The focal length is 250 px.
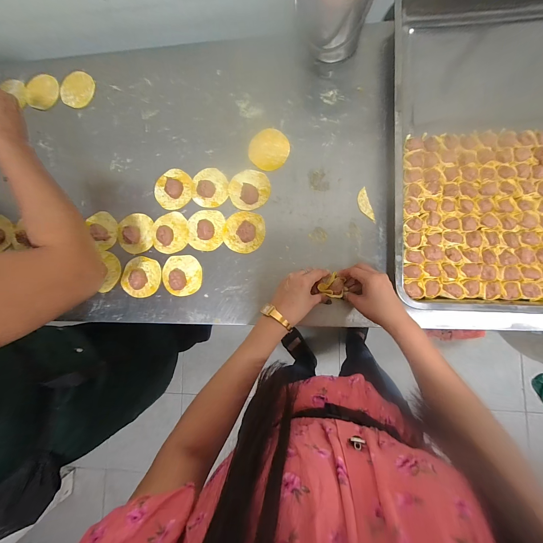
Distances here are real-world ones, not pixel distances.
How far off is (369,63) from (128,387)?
32.96 inches

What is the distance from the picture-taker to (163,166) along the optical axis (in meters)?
0.53

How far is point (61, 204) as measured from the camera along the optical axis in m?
0.35

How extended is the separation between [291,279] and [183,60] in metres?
0.60

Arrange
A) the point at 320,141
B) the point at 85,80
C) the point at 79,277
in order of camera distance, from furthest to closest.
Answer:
the point at 85,80
the point at 320,141
the point at 79,277

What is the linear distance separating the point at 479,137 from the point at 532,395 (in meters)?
1.25

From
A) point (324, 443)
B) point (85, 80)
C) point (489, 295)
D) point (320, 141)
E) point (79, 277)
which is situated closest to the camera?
point (324, 443)

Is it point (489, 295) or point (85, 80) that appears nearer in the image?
point (489, 295)

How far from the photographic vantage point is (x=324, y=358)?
49.05 inches

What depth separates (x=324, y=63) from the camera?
509 millimetres

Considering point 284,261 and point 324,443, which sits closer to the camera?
point 324,443

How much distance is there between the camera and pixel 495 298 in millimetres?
416

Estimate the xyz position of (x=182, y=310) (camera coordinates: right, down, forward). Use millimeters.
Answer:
(-177, 77, 501)

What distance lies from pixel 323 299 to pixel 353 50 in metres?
0.50

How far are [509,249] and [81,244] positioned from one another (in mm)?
655

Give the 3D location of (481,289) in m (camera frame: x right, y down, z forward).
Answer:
(0.342, 0.030, 0.414)

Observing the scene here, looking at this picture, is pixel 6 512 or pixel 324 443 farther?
pixel 6 512

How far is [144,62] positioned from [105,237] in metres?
0.41

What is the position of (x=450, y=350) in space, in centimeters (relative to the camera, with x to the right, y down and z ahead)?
(79.0, 35.1, 112.2)

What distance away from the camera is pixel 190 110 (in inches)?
21.18

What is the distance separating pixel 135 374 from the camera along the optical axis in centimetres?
57.0

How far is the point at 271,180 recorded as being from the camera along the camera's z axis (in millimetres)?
500

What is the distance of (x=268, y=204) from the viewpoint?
0.50 metres
